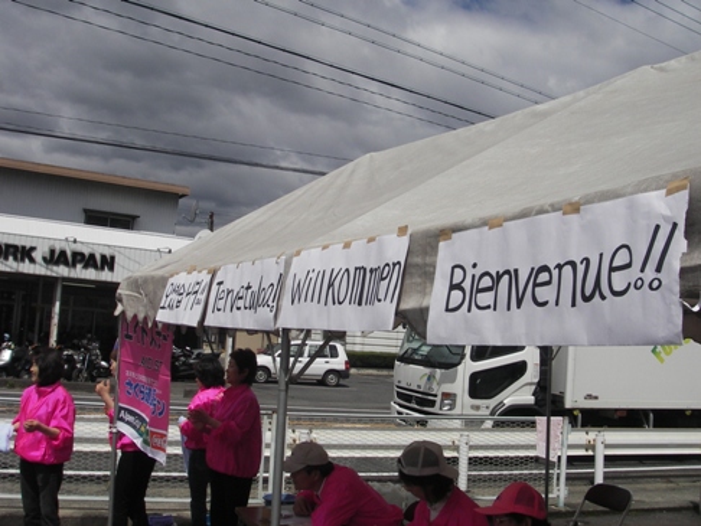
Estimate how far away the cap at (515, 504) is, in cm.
280.0
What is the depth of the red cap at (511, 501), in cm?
280.0
